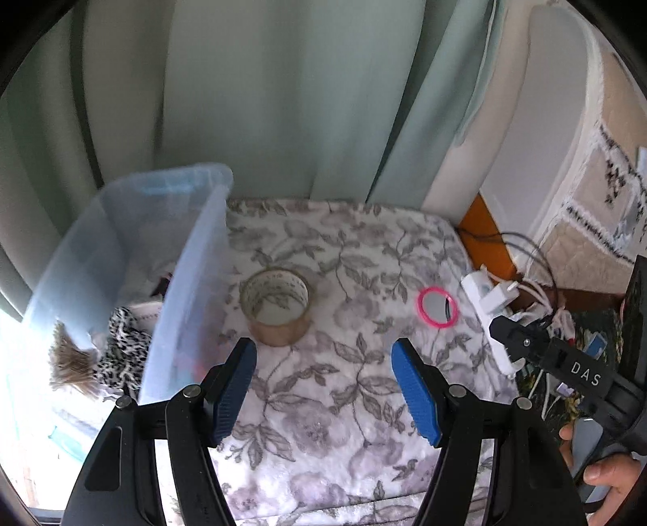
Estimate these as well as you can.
Q1. The surface at (339, 391) is how far from the bin located at (190, 283) in cm? Just the number.
A1. 20.6

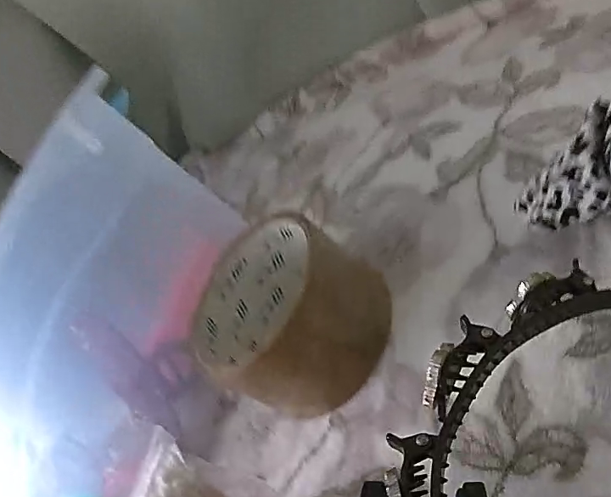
Q2. The surface at (559, 5) is how far from the surface at (602, 432) in cm? Just the number.
A2. 27.0

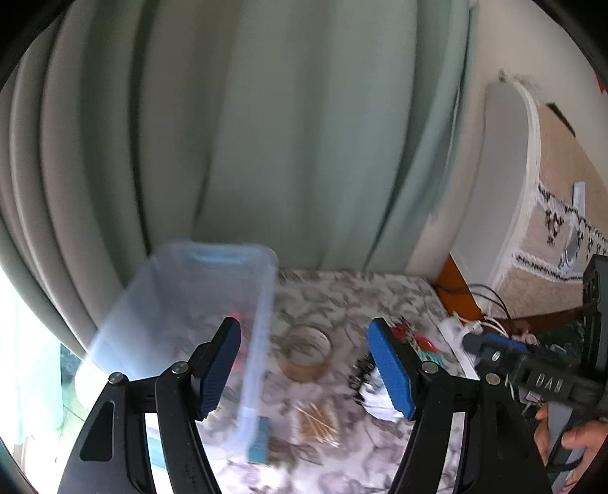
Q3. The floral-covered counter located at (365, 296) is how far from the green curtain located at (266, 133) in cm? Just the number.
A3. 40.0

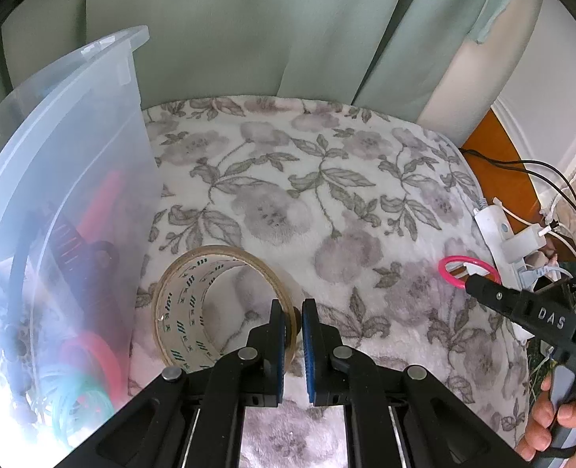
Q4. The tan core located at (220, 308) is how far from the floral fleece blanket located at (331, 194) in cm? Just the number.
A4. 15.2

